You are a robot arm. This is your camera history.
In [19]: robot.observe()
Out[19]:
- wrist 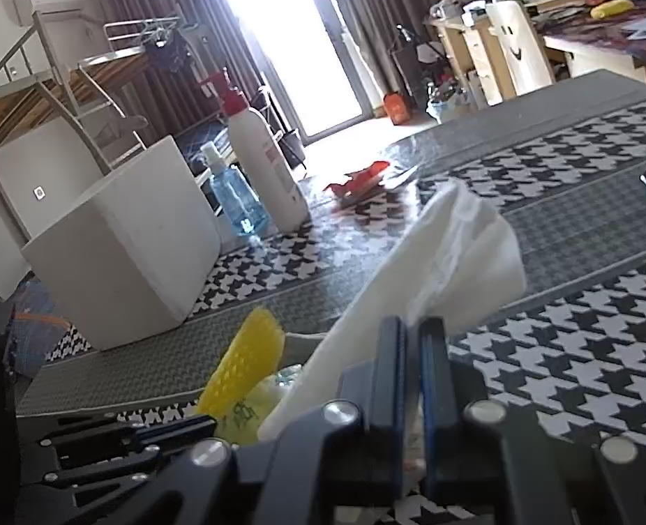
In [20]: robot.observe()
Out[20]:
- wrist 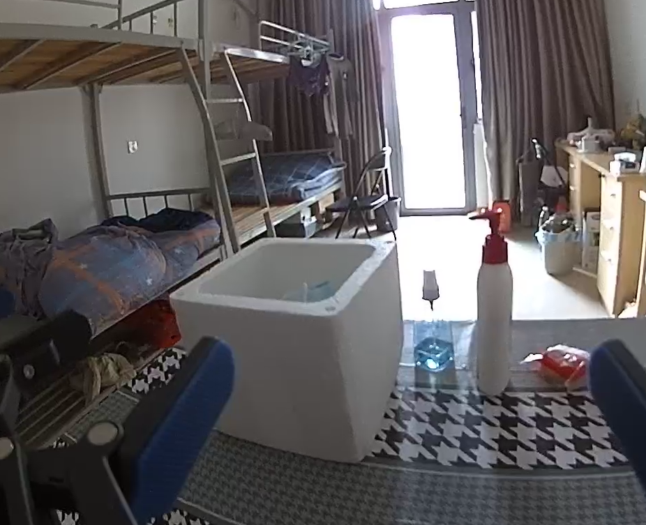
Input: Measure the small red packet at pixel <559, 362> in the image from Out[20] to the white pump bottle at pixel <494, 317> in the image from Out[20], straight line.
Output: approx. 10.8 centimeters
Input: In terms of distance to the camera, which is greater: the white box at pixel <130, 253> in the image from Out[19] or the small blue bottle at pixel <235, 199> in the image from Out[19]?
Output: the small blue bottle
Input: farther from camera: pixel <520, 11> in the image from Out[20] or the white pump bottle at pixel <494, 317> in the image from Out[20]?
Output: pixel <520, 11> in the image from Out[20]
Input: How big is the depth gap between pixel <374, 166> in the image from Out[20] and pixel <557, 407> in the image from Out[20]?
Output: approx. 260.3 centimeters
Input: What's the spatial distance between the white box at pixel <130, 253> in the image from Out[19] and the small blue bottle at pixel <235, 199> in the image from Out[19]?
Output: approx. 17.7 centimeters
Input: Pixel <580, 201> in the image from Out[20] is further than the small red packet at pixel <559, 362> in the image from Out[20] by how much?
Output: approx. 183.0 centimeters
